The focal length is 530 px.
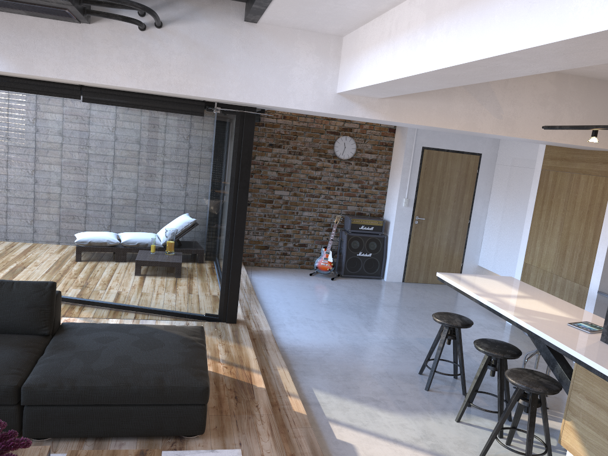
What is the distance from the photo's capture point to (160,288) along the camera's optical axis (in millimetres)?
5120

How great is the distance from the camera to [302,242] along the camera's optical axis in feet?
27.3

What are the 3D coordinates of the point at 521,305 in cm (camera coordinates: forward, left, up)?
(422, -174, -56)

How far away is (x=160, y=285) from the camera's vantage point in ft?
16.8

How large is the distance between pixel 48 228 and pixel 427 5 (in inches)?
160

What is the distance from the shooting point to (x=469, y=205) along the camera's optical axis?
27.2 feet

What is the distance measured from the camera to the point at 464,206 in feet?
27.2

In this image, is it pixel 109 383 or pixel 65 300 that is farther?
pixel 65 300

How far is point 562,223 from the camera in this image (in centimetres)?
597

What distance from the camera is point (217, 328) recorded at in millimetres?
4915

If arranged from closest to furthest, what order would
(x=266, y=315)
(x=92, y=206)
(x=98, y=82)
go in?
(x=98, y=82) < (x=92, y=206) < (x=266, y=315)

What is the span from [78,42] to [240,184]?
68.2 inches

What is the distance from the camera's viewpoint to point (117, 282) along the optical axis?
5.14 m

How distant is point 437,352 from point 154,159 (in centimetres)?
311

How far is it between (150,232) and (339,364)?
86.0 inches

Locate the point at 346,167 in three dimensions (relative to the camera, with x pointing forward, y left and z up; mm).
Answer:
(8232, -664, 1069)

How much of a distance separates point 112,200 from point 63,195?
0.48 metres

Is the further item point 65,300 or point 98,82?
point 65,300

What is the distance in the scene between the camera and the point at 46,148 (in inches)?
196

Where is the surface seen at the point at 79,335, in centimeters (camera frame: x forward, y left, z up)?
(350, 149, -66)

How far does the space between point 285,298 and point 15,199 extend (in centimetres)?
328

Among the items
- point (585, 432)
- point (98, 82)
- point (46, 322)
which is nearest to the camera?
point (585, 432)

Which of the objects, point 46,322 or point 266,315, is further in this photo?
point 266,315
